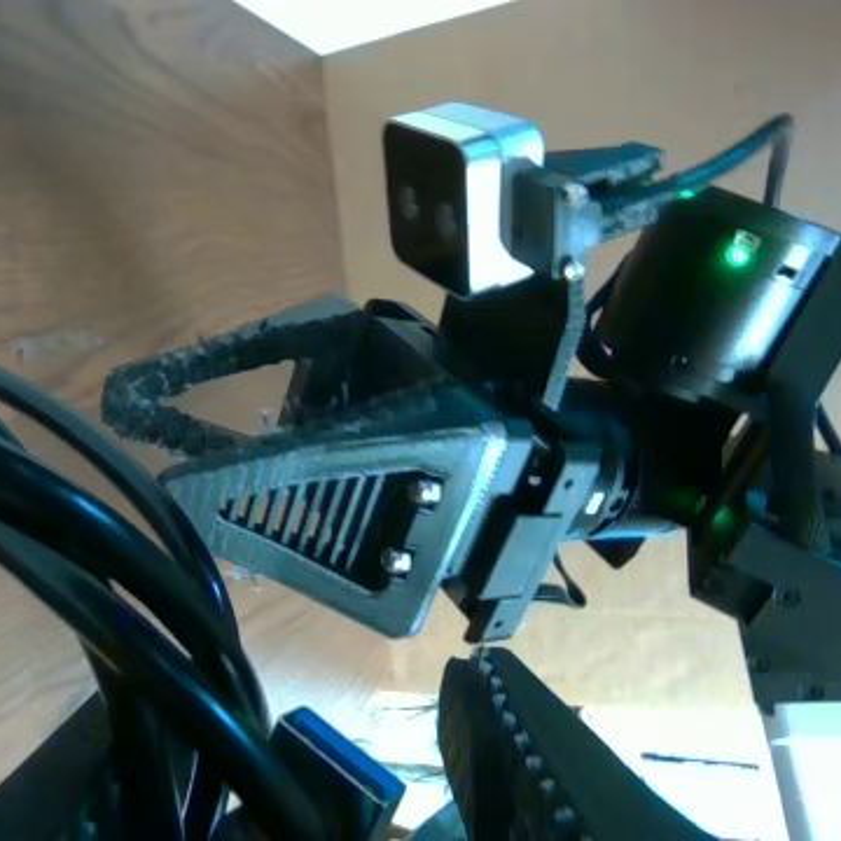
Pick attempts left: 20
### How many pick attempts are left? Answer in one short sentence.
There are 20 pick attempts left.

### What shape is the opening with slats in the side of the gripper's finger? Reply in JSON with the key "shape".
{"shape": "triangular"}

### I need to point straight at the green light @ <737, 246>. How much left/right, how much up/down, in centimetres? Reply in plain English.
Translate 12.4cm to the right and 1.9cm up.

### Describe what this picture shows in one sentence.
A black robot arm with a gripper and a small silver and black camera mounted on it is seen up close, with black cables at the left and wood-grained surfaces behind.

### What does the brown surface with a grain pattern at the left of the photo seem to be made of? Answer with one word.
Wood

